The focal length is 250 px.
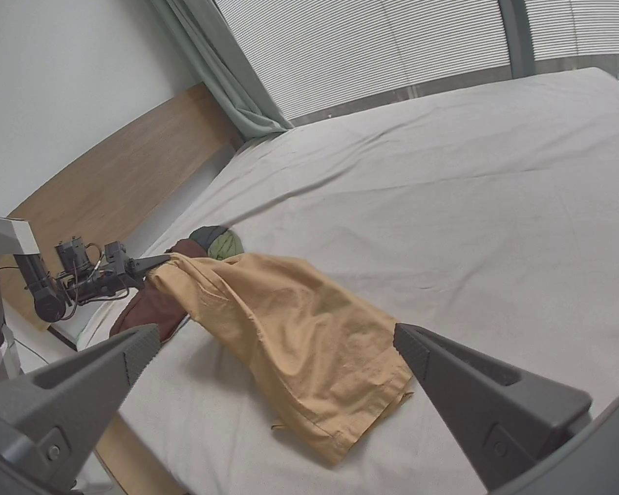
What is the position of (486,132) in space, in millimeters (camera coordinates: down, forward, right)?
(-314, 629, 543)

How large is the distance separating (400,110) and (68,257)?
1.210 meters

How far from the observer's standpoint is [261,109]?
1.281 metres

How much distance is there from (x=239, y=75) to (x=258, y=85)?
123mm

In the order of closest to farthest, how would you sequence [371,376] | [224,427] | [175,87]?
1. [371,376]
2. [224,427]
3. [175,87]

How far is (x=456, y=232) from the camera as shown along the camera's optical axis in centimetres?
47.2

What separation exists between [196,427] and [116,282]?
12.04 inches

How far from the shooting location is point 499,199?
0.471 m

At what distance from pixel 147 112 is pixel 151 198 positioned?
0.461 metres

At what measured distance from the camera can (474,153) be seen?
1.959ft

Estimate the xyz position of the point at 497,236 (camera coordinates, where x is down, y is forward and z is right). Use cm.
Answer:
(-0.8, 42.5, 35.3)

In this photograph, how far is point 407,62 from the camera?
3.213ft

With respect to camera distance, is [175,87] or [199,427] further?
[175,87]

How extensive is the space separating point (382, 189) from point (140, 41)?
1448 millimetres

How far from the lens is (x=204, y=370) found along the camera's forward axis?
1.580 feet

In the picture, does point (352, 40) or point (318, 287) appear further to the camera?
point (352, 40)

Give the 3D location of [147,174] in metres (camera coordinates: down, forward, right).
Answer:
(-0.316, 0.985, -0.747)

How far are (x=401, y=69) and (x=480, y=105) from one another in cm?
47.6

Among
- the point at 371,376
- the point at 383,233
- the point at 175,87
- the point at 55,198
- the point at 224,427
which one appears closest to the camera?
the point at 371,376

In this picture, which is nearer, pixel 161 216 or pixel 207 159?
pixel 161 216

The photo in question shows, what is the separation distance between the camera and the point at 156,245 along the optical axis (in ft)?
3.163

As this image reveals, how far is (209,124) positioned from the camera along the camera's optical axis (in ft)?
4.192

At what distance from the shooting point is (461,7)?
0.720 meters
